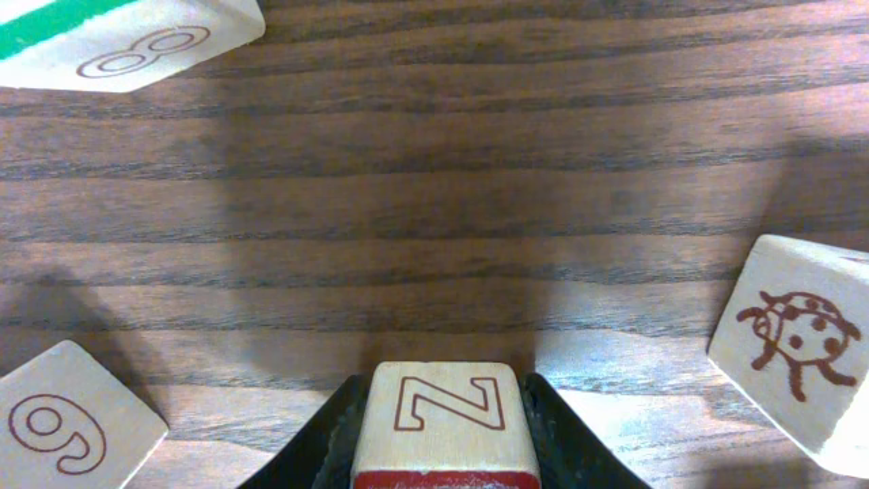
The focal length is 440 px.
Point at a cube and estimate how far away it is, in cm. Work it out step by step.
Pixel: (789, 347)
Edge pixels: (788, 238), (788, 435)
Span in pixels = 435 - 238 = 197 px
True span ≈ 3.5 cm
Distance = focal length * true span / span in pixels = 440 * 3.5 / 197 = 7.8 cm
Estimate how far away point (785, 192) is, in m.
0.084
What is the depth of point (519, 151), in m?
0.082
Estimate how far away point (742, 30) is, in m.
0.076
